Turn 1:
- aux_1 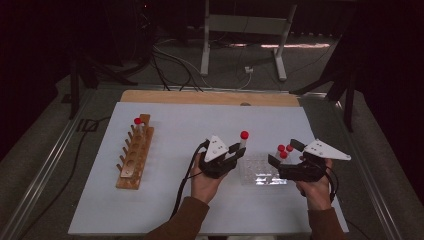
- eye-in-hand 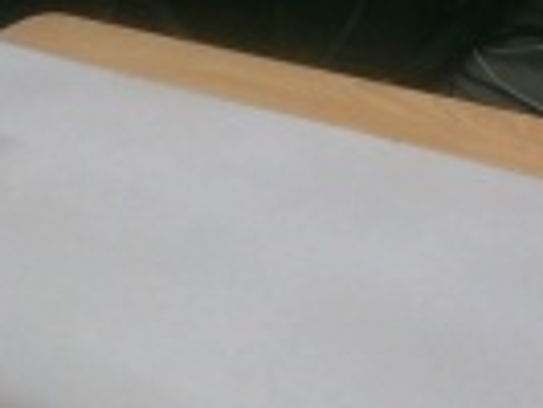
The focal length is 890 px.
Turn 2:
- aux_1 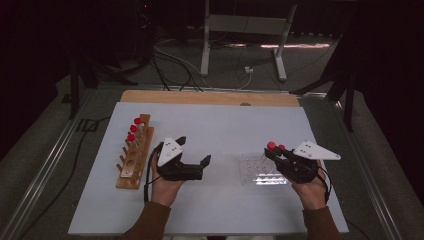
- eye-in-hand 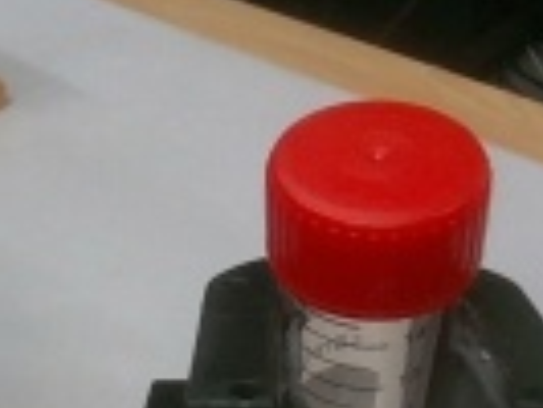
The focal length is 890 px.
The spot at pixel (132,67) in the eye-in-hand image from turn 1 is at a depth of 65.2 centimeters.
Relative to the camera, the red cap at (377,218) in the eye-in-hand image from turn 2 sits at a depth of 6.5 centimeters.
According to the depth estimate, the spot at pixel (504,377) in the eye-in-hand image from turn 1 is 33.1 centimeters from the camera.
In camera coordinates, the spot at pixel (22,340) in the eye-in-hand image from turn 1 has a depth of 37.2 centimeters.
